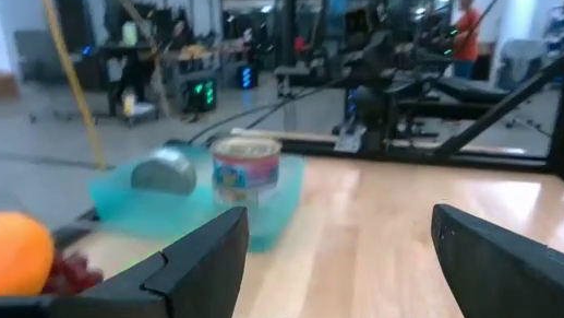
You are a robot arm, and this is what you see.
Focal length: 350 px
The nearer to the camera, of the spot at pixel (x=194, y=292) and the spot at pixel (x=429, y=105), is the spot at pixel (x=194, y=292).
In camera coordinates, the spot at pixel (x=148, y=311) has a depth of 5.5 cm.
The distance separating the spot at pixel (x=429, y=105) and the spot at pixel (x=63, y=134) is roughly 421.5 cm.
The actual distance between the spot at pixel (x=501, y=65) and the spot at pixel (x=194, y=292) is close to 549.1 cm.
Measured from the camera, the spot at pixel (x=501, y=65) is 451.1 cm away.
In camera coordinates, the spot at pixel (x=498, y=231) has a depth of 8.0 cm.
